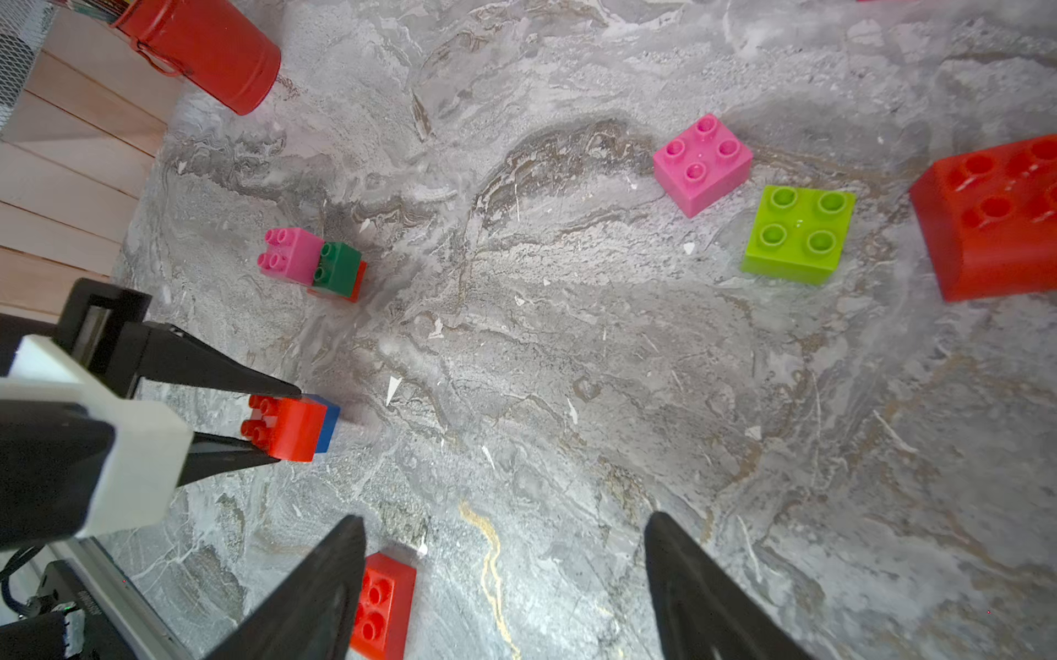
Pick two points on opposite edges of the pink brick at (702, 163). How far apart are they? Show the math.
Real size ≈ 3.7 cm
Edge pixels: (680, 134), (726, 195)
Size in the image = √((726 − 680)² + (195 − 134)²) = 76 px
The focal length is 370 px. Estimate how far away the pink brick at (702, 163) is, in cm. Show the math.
Depth = focal length × real size ÷ size in the image = 370 × 3.7 ÷ 76 = 18.0 cm
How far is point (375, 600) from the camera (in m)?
0.204
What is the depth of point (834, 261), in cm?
14.8
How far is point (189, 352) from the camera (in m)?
0.183
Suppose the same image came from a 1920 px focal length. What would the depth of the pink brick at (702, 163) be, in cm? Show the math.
Depth = focal length × real size ÷ size in the image = 1920 × 3.7 ÷ 76 = 93.5 cm
